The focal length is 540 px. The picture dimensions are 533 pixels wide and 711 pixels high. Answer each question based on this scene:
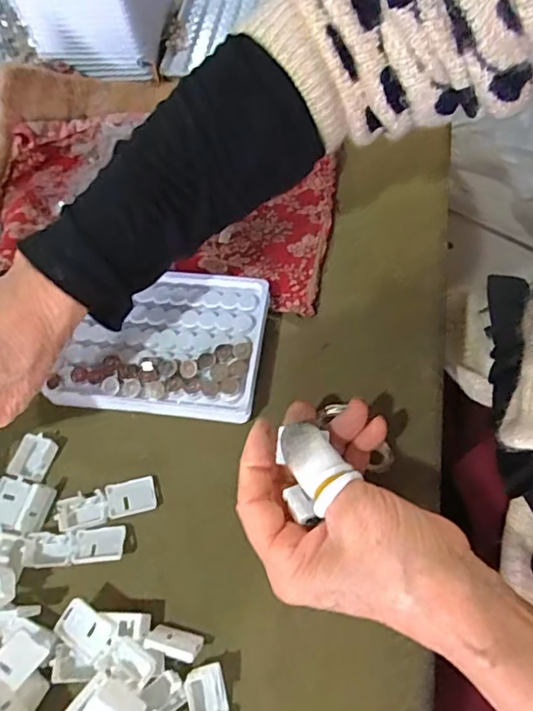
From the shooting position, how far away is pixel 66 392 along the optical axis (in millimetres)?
341

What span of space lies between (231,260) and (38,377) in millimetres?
160

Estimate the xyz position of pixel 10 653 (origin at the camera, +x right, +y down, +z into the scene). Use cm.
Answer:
(-12.3, 14.4, 26.7)

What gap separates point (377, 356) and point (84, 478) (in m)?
0.200

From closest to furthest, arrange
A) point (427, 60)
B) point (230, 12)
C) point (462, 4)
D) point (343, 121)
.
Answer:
1. point (462, 4)
2. point (427, 60)
3. point (343, 121)
4. point (230, 12)

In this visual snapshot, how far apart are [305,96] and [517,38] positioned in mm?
101

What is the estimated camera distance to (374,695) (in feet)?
0.891

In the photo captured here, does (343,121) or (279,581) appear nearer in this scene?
(279,581)

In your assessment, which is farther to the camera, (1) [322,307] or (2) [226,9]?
(2) [226,9]

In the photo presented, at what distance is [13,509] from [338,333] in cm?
22.8

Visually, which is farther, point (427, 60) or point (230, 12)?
point (230, 12)

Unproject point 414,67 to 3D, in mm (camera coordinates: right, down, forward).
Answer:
(72, -139, 262)

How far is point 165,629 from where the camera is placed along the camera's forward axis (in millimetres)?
290

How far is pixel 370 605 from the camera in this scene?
0.771ft

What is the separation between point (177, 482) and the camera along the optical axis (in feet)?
1.087

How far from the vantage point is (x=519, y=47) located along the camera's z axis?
24.2 cm

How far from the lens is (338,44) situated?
270 millimetres

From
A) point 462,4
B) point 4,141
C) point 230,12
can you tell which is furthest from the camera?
point 230,12

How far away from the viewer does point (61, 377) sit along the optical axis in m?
0.345

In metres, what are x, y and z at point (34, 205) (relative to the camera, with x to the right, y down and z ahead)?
(-0.172, -0.111, 0.417)

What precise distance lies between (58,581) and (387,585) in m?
0.190

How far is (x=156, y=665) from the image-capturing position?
276 millimetres
